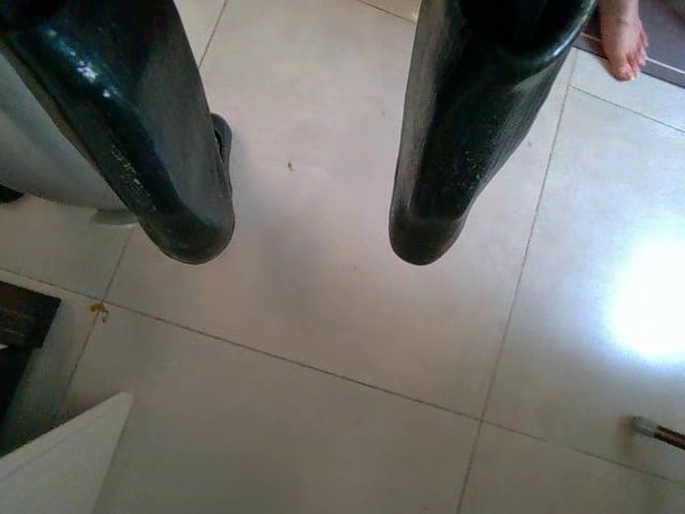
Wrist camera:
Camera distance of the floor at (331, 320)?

The z-distance from the camera to the floor at (331, 320) is 62.3 cm.

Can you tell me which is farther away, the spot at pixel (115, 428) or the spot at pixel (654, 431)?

For the spot at pixel (115, 428) versus the spot at pixel (654, 431), the deeper object is the spot at pixel (654, 431).

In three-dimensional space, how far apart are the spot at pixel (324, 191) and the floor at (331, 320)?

A straight line from the spot at pixel (324, 191) to the floor at (331, 320) would be 19.1 cm long.

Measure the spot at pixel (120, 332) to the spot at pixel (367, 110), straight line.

The distance separating the spot at pixel (120, 332) and the spot at pixel (367, 110) is roughly 48.2 cm.

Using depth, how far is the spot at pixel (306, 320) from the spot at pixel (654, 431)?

Going straight from the spot at pixel (306, 320) to the spot at pixel (654, 431) covers 55.5 cm.

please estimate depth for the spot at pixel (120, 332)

Looking through the camera, the spot at pixel (120, 332) is about 59.3 cm away.

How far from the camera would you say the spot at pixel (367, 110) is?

As far as I can tell, the spot at pixel (367, 110) is 67.5 cm from the camera.

